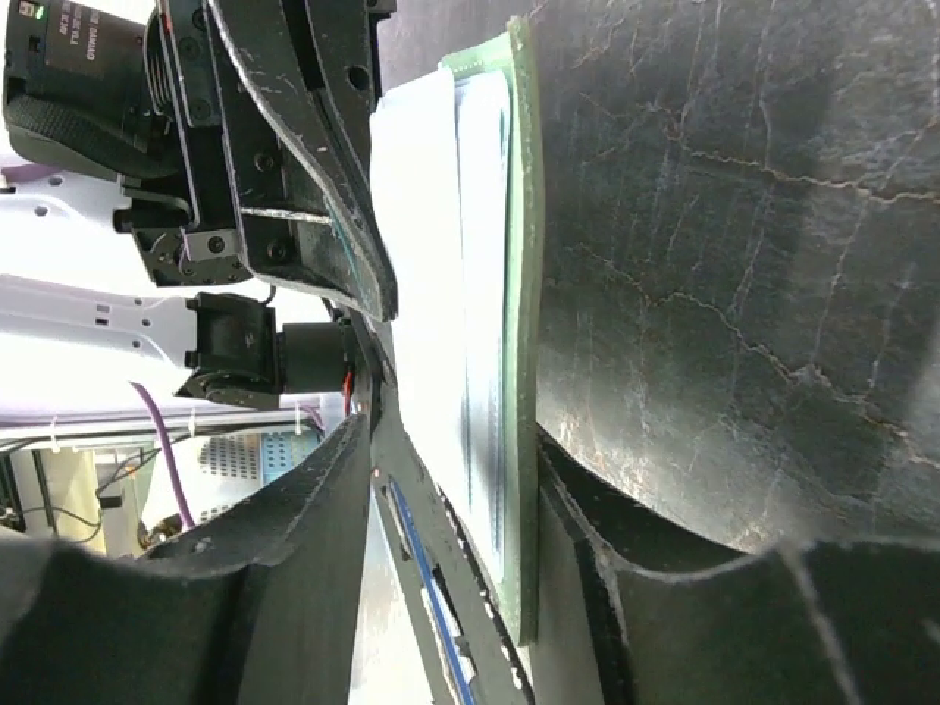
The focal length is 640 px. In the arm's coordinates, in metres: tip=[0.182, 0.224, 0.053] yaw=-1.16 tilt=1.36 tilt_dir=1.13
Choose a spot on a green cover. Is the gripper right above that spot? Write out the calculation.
Green cover: pixel (503, 55)
Going straight down, the gripper lands at: (441, 425)
Offset right in the image ~ 0.058 m
Offset up in the image ~ 0.062 m
Image right, in the arm's axes = (cos(yaw), sin(yaw)) = (cos(-1.16), sin(-1.16)) = (0.399, -0.917)
Image up, in the arm's axes = (-sin(yaw), cos(yaw)) = (0.917, 0.399)
Move = offset right * image right + offset up * image up = 0.058 * (0.399, -0.917) + 0.062 * (0.917, 0.399) = (0.080, -0.028) m
New position = tip + move = (0.182, 0.224) + (0.080, -0.028) = (0.262, 0.196) m
Length of the move = sqrt(0.080**2 + (-0.028)**2) = 0.085 m
Lined up (within 0.02 m)? 0.085 >= 0.02, so no
